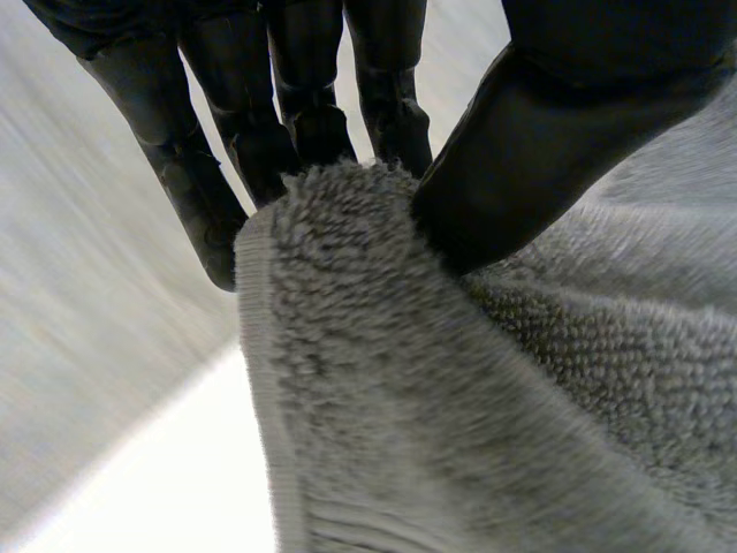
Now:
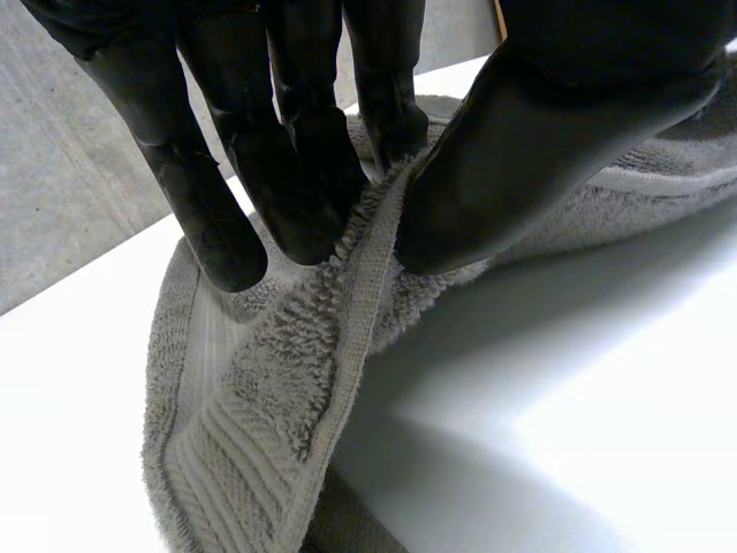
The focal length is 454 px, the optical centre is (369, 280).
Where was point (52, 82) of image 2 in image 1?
[127, 213]
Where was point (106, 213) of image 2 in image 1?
[187, 346]
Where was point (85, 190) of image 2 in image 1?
[165, 325]
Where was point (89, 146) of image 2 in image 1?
[167, 275]
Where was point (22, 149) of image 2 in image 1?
[99, 293]
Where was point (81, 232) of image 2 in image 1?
[162, 371]
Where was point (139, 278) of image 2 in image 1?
[233, 446]
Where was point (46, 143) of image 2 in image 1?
[123, 281]
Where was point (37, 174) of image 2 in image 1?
[115, 317]
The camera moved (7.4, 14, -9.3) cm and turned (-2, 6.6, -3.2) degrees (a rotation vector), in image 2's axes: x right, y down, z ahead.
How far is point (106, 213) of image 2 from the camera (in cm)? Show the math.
Match in image 1: (187, 346)
Lens distortion: small
With the camera's turn undone = (187, 346) rotated by (2, -6.6, 3.2) degrees = (121, 321)
Shift in y = 321 - 213 = 108 px
Pixels from centre = 321 - 280 = 41 px
Depth = (focal length · move down - pixels from centre · move ahead) / shift = (454 · 14 - 41 · (-9.3)) / 108 = (6356 - (-381.3)) / 108 = 6737.3 / 108 = 62.4 cm
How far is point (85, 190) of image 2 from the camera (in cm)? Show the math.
Match in image 1: (165, 325)
Lens distortion: small
With the camera's turn undone = (165, 325) rotated by (2, -6.6, 3.2) degrees = (97, 298)
Shift in y = 298 - 190 = 108 px
Pixels from centre = 298 - 280 = 18 px
Depth = (focal length · move down - pixels from centre · move ahead) / shift = (454 · 14 - 18 · (-9.3)) / 108 = (6356 - (-167.4)) / 108 = 6523.4 / 108 = 60.4 cm
